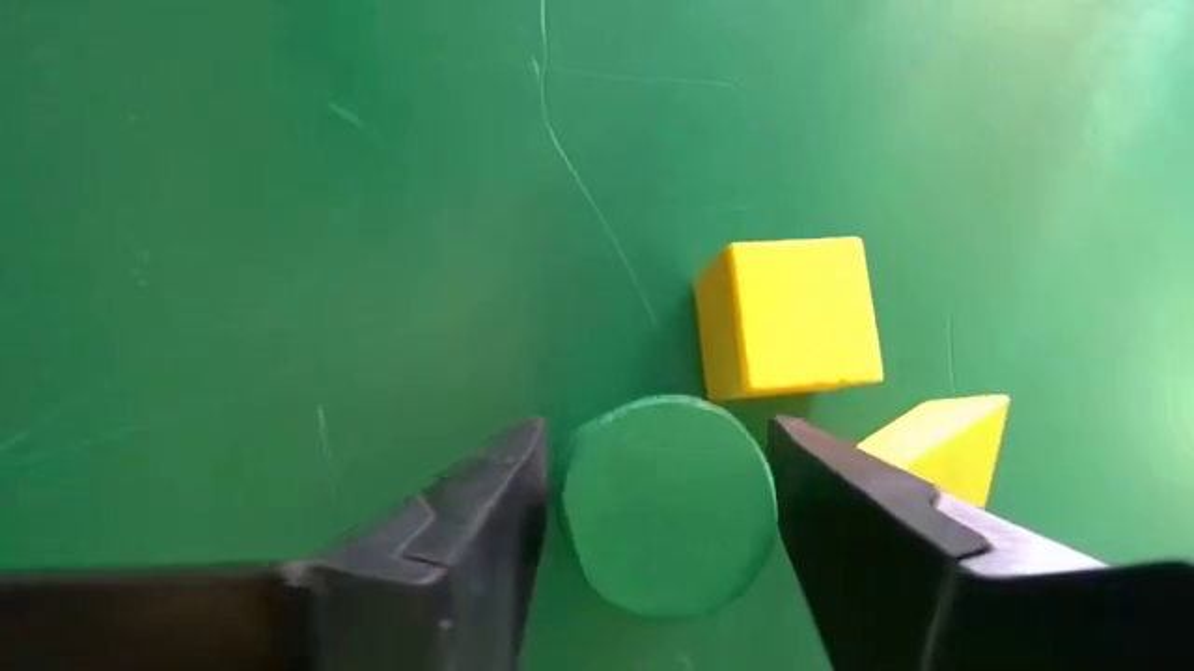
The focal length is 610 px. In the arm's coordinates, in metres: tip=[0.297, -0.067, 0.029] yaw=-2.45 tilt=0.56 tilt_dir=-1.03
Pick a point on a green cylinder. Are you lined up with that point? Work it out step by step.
Green cylinder: pixel (666, 502)
Going straight down, the gripper lands at: (670, 442)
Gap right in the picture ~ -0.005 m
Gap up in the picture ~ -0.009 m
Picture right, in the arm's axes = (cos(yaw), sin(yaw)) = (cos(-2.45), sin(-2.45)) = (-0.770, -0.638)
Picture up, in the arm's axes = (-sin(yaw), cos(yaw)) = (0.638, -0.770)
Move = gap right * picture right + gap up * picture up = -0.005 * (-0.770, -0.638) + (-0.009) * (0.638, -0.770) = (-0.002, 0.010) m
Goal = tip + move = (0.297, -0.067) + (-0.002, 0.010) = (0.295, -0.057) m
Length of the move = sqrt((-0.002)**2 + 0.010**2) = 0.010 m
Lined up (within 0.02 m)? 0.010 < 0.02, so yes
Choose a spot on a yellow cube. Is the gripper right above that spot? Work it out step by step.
Yellow cube: pixel (788, 312)
Going straight down, the gripper lands at: (670, 442)
Gap right in the picture ~ 0.027 m
Gap up in the picture ~ 0.026 m
Picture right, in the arm's axes = (cos(yaw), sin(yaw)) = (cos(-2.45), sin(-2.45)) = (-0.770, -0.638)
Picture up, in the arm's axes = (-sin(yaw), cos(yaw)) = (0.638, -0.770)
Move = gap right * picture right + gap up * picture up = 0.027 * (-0.770, -0.638) + 0.026 * (0.638, -0.770) = (-0.004, -0.037) m
Goal = tip + move = (0.297, -0.067) + (-0.004, -0.037) = (0.293, -0.104) m
Length of the move = sqrt((-0.004)**2 + (-0.037)**2) = 0.037 m
Lined up (within 0.02 m)? 0.037 >= 0.02, so no
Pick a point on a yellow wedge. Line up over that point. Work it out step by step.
Yellow wedge: pixel (943, 444)
Going straight down, the gripper lands at: (670, 442)
Gap right in the picture ~ 0.061 m
Gap up in the picture ~ 0.000 m
Picture right, in the arm's axes = (cos(yaw), sin(yaw)) = (cos(-2.45), sin(-2.45)) = (-0.770, -0.638)
Picture up, in the arm's axes = (-sin(yaw), cos(yaw)) = (0.638, -0.770)
Move = gap right * picture right + gap up * picture up = 0.061 * (-0.770, -0.638) + 0.000 * (0.638, -0.770) = (-0.047, -0.039) m
Goal = tip + move = (0.297, -0.067) + (-0.047, -0.039) = (0.250, -0.106) m
Length of the move = sqrt((-0.047)**2 + (-0.039)**2) = 0.061 m
Lined up before the move (within 0.02 m)? 0.061 >= 0.02, so no
